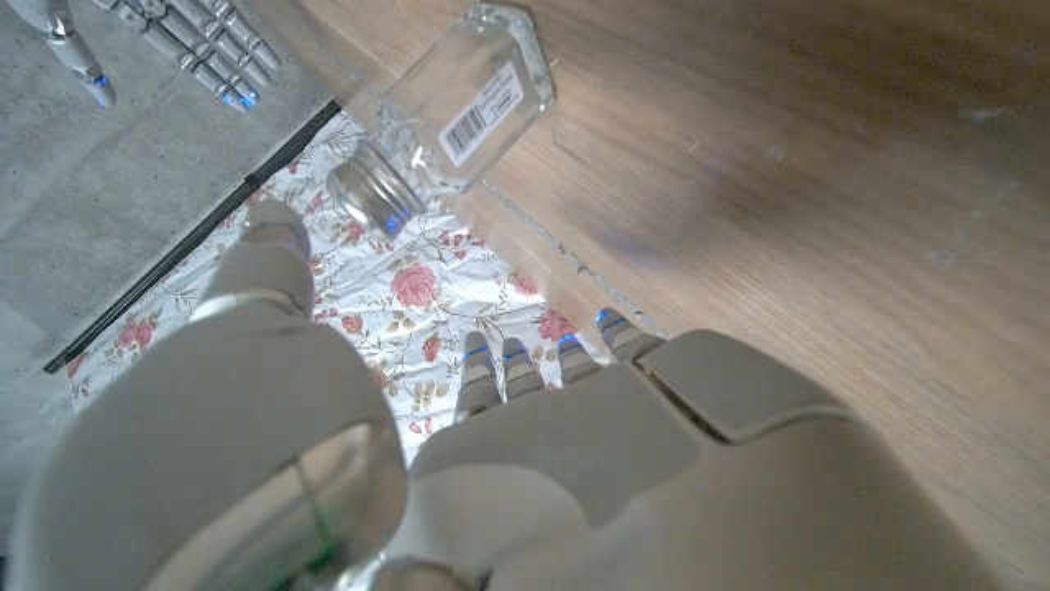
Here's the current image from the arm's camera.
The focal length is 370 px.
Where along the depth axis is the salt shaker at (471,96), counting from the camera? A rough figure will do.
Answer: That's 5 in.
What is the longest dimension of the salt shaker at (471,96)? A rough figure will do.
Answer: Best guess, 4 in.
